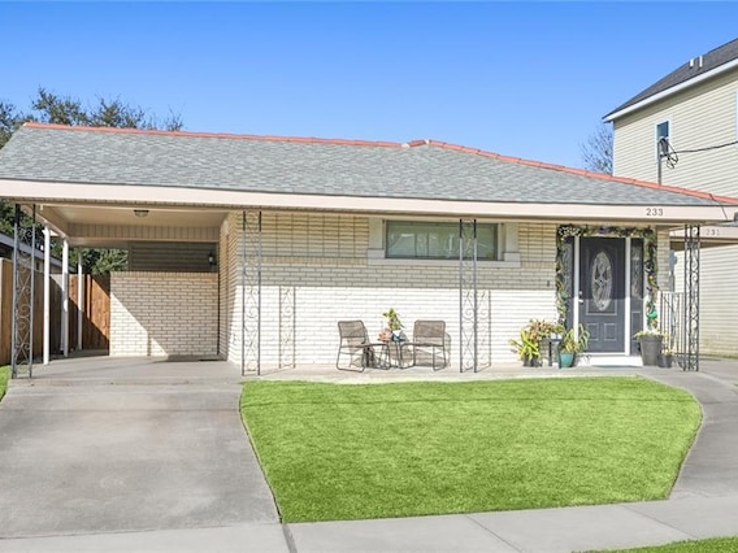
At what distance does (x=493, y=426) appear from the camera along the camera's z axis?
9.43m

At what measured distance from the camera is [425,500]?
6836mm

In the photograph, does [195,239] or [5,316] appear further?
[195,239]

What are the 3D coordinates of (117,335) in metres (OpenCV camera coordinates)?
(-5.21, 1.22, 17.30)

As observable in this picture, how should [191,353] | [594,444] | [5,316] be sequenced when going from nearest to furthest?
[594,444]
[5,316]
[191,353]

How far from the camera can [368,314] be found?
1428 cm

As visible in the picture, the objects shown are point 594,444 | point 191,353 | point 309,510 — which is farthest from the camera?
point 191,353

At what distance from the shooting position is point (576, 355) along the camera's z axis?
14600 millimetres

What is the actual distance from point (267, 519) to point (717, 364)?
12.5m

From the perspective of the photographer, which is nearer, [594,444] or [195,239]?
[594,444]

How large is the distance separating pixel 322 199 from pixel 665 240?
6864 mm

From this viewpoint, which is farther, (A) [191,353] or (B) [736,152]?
(B) [736,152]

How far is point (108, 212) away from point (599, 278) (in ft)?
30.4

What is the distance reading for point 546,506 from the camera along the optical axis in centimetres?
681

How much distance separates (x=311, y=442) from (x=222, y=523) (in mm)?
2321

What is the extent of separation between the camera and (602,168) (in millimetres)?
46647

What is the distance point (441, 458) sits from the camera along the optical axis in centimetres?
809

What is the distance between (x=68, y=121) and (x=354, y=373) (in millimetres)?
34378

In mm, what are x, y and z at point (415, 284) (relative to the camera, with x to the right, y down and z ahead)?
(805, 147, 14455)

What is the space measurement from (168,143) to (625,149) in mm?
17329

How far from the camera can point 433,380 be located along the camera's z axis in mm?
12576

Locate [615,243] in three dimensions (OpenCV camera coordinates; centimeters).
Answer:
(456, -61, 1528)

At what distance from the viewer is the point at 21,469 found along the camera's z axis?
7.65 metres
